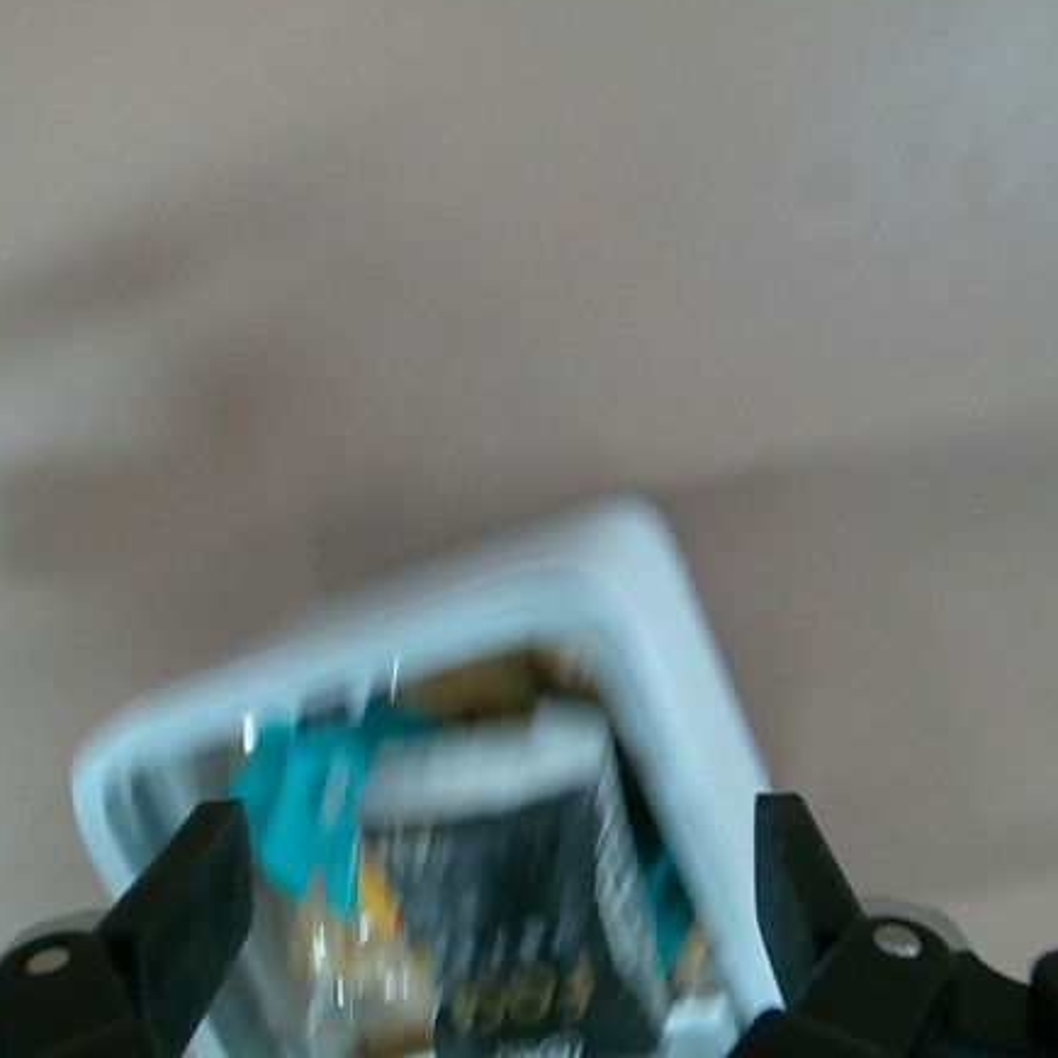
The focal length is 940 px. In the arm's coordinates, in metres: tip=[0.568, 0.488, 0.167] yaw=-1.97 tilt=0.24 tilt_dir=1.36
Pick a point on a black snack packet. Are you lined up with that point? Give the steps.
Black snack packet: at (511, 913)
Going straight down, the gripper lands at: (593, 661)
Gap right in the picture ≈ -0.018 m
Gap up in the picture ≈ -0.061 m
Picture right, in the arm's axes = (cos(yaw), sin(yaw)) = (cos(-1.97), sin(-1.97)) = (-0.389, -0.921)
Picture up, in the arm's axes = (-sin(yaw), cos(yaw)) = (0.921, -0.389)
Move = gap right × picture right + gap up × picture up = -0.018 × (-0.389, -0.921) + (-0.061) × (0.921, -0.389) = (-0.049, 0.040) m
New position = tip + move = (0.568, 0.488) + (-0.049, 0.040) = (0.519, 0.528) m
Length of the move = √((-0.049)² + 0.040²) = 0.063 m
Lined up (within 0.02 m)? 0.063 ≥ 0.02, so no
